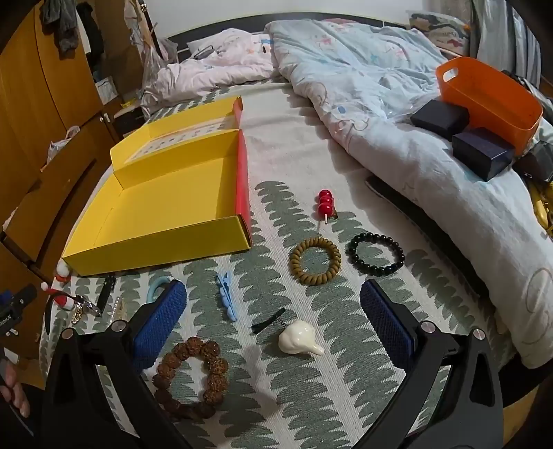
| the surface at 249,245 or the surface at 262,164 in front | The surface at 249,245 |
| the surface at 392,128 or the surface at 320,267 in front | The surface at 320,267 |
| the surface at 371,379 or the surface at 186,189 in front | The surface at 371,379 |
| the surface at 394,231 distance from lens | 25.9 centimeters |
